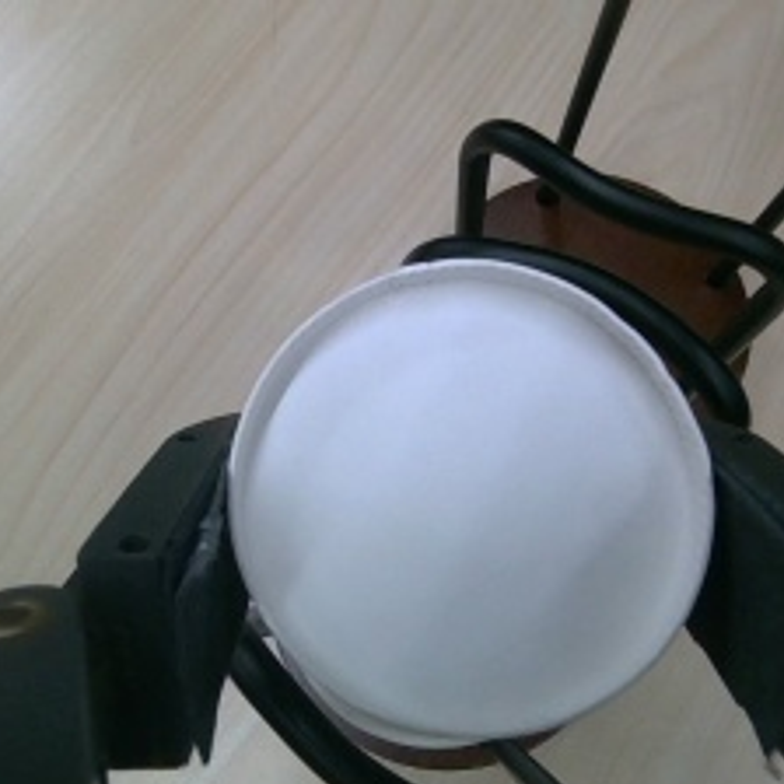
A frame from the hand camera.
> Hey, how wide's the top cup? Roughly is fine.
Approximately 5 cm.
